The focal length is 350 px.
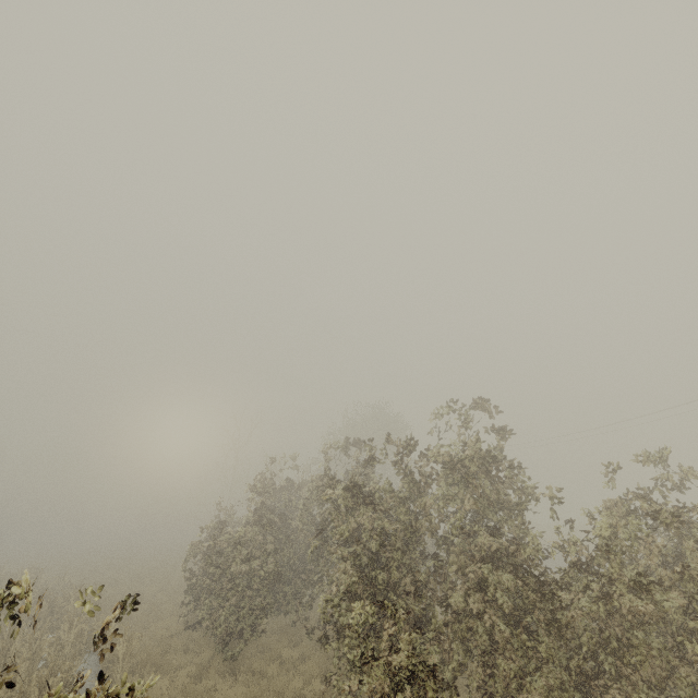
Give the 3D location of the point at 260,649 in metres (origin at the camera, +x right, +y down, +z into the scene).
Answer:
(-3.25, 10.98, 12.75)

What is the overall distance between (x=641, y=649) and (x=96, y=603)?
70.1 ft

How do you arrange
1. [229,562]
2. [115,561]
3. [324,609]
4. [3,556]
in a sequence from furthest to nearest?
[3,556]
[115,561]
[229,562]
[324,609]

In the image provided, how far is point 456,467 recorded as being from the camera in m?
9.27

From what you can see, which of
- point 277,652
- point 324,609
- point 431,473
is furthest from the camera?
point 277,652

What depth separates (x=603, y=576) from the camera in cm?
745

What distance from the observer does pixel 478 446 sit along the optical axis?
8570 mm

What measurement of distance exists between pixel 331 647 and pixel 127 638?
7778mm

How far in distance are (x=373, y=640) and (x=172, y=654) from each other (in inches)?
337

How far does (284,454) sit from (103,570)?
21.3m

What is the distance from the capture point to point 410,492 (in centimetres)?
988

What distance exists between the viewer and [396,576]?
8.94m

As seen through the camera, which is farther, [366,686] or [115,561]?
[115,561]

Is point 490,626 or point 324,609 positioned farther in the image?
point 324,609

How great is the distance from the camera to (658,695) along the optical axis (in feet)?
19.7

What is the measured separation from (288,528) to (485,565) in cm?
1072

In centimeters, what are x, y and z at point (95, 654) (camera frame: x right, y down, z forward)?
(-964, 1163, 1327)

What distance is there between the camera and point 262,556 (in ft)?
41.0

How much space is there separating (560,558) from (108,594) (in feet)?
103

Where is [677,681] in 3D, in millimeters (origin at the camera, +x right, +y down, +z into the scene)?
(5789, 5847, 6145)

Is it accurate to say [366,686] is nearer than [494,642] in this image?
Yes
